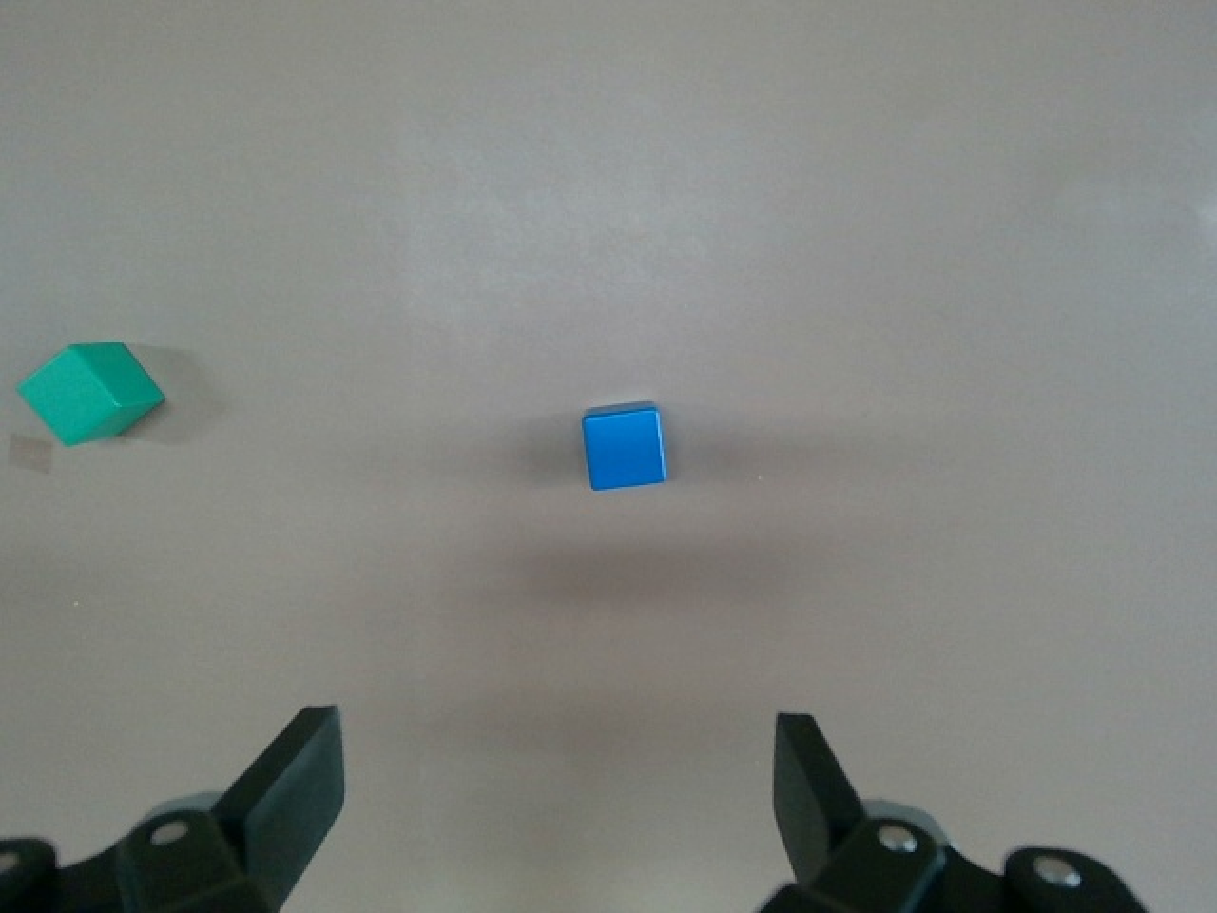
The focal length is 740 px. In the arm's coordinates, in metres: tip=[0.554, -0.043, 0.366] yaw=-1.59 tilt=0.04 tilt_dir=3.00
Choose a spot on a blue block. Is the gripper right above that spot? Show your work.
Blue block: pixel (626, 449)
Where the gripper would land: (594, 472)
Gap right in the picture ≈ 0.021 m
Gap up in the picture ≈ 0.014 m
Picture right, in the arm's axes = (cos(yaw), sin(yaw)) = (cos(-1.59), sin(-1.59)) = (-0.019, -1.000)
Picture up, in the arm's axes = (-sin(yaw), cos(yaw)) = (1.000, -0.019)
Move = gap right × picture right + gap up × picture up = 0.021 × (-0.019, -1.000) + 0.014 × (1.000, -0.019) = (0.014, -0.021) m
New position = tip + move = (0.554, -0.043) + (0.014, -0.021) = (0.568, -0.064) m
Distance to move = √(0.014² + (-0.021)²) = 0.025 m
Lined up (within 0.02 m)? 0.025 ≥ 0.02, so no
